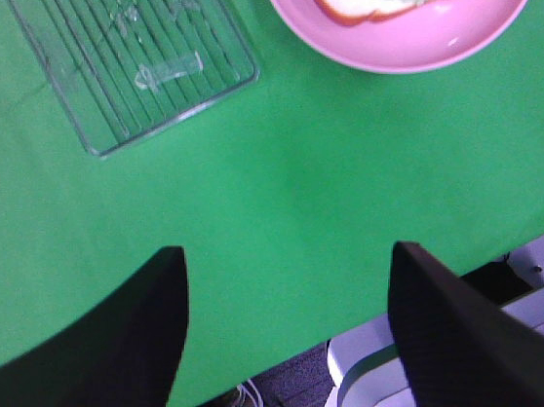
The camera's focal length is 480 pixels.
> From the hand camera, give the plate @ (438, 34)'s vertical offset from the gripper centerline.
2.4 centimetres up.
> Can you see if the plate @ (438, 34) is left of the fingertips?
No.
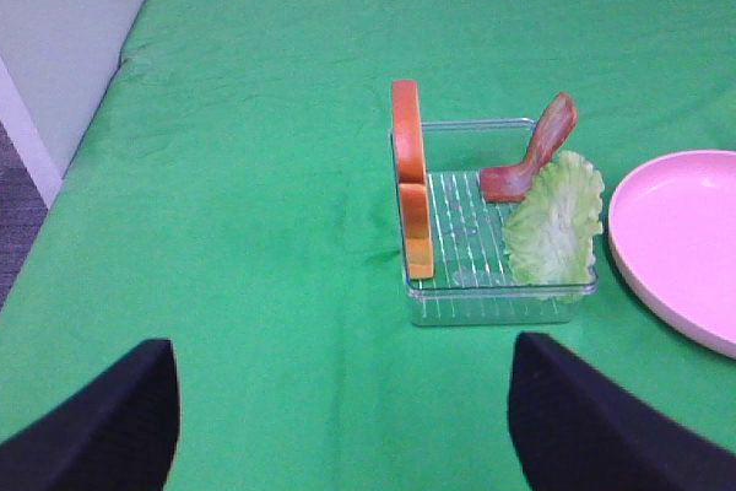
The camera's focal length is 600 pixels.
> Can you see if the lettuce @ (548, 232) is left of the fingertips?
No.
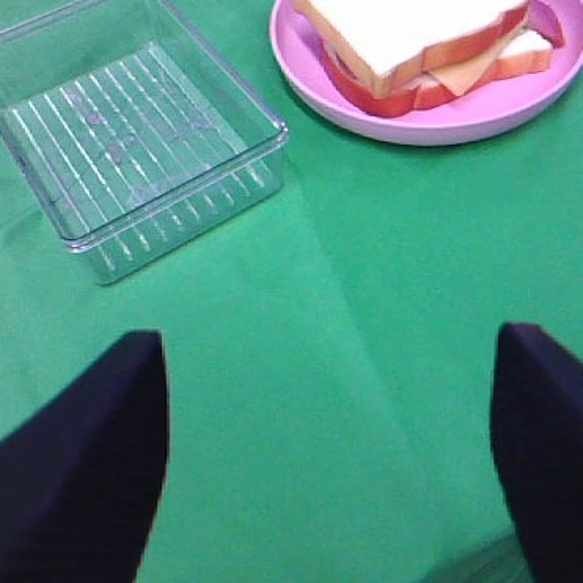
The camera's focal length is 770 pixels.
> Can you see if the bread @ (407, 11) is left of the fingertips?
No.
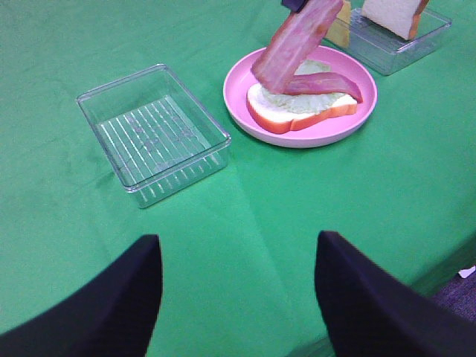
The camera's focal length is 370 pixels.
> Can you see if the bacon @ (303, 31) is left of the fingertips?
No.
